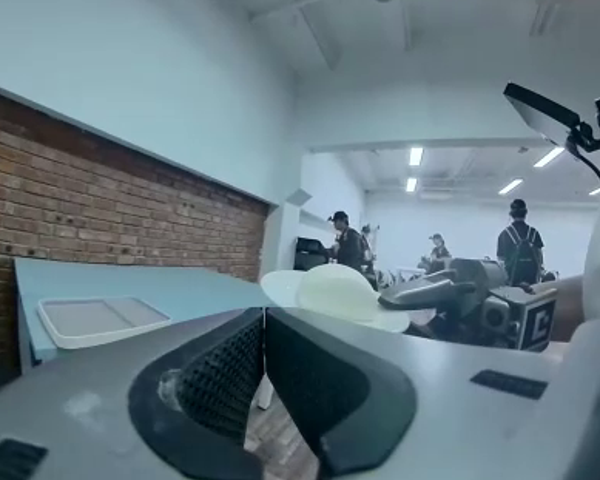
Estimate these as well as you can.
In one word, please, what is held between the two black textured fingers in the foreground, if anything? Nothing
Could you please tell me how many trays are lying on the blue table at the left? There is one tray on the blue table.
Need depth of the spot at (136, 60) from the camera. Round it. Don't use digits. Thirty-two inches
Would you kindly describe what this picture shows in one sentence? A gripper with black textured fingers is in the foreground of a bright room with a brick wall, a blue table with a tray on it, a pale rounded object beside some robotic equipment, and several people in dark clothing in the background.
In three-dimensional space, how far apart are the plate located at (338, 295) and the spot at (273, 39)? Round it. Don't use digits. One hundred seven inches
